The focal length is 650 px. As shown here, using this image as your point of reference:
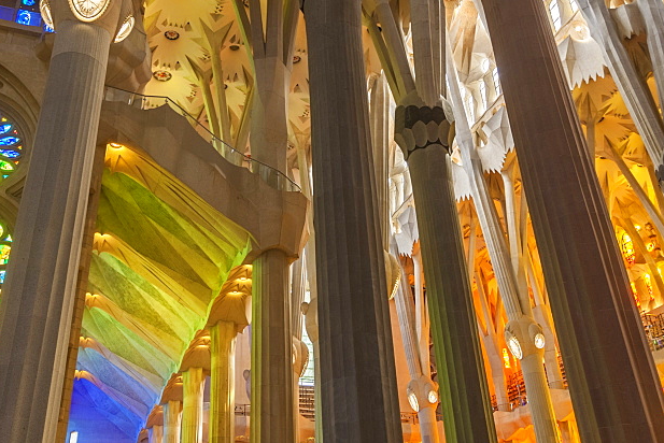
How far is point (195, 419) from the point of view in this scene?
16856 millimetres

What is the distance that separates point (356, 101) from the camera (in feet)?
26.0

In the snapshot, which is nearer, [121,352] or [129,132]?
[129,132]

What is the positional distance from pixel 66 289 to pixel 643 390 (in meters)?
5.21

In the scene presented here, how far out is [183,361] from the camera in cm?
1747

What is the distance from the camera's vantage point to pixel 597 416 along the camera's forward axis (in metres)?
5.35

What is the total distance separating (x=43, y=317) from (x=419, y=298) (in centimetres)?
1681

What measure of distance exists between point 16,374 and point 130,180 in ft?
22.7

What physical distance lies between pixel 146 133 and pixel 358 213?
5159 millimetres

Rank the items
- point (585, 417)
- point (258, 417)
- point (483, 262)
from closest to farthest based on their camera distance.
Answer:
point (585, 417) < point (258, 417) < point (483, 262)

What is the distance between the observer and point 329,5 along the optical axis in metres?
8.40

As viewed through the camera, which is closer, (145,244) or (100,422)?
(145,244)

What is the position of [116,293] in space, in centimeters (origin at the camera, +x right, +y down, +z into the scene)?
(-585, 194, 1750)

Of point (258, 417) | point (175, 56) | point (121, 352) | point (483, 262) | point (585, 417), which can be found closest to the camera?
point (585, 417)

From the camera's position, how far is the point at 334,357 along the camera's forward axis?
675 centimetres

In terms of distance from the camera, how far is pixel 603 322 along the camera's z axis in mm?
5610

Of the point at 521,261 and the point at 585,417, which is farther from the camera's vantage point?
the point at 521,261

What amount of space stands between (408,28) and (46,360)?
11.6 m

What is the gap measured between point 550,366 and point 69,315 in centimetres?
1656

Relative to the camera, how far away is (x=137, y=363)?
71.8 feet

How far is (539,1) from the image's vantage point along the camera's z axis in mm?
7026

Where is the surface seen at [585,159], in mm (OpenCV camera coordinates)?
(2400, -592, 6292)

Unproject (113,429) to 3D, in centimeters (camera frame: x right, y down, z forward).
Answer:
(-916, 870, 2720)
